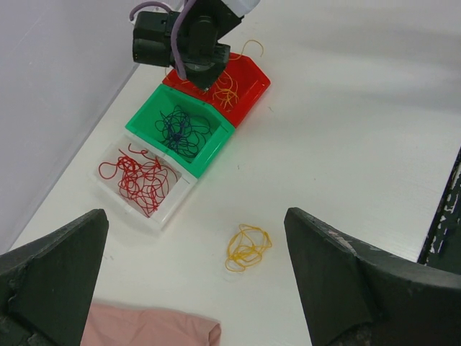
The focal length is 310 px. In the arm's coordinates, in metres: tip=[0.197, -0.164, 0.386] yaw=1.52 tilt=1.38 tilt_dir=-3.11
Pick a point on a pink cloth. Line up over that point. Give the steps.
Pink cloth: pixel (119, 327)
Going straight down, the gripper lands at: (291, 294)
Gap right in the image ≈ -0.274 m
Gap up in the image ≈ -0.041 m
Image right, in the arm's axes = (cos(yaw), sin(yaw)) = (cos(1.52), sin(1.52)) = (0.051, 0.999)
Image up, in the arm's axes = (-sin(yaw), cos(yaw)) = (-0.999, 0.051)
Move = gap right × image right + gap up × image up = -0.274 × (0.051, 0.999) + (-0.041) × (-0.999, 0.051) = (0.027, -0.276) m
Target = tip + move = (0.197, -0.164) + (0.027, -0.276) = (0.224, -0.440) m
Length of the move = √(0.027² + (-0.276)²) = 0.277 m
Lined up already (within 0.02 m)? 0.277 ≥ 0.02, so no
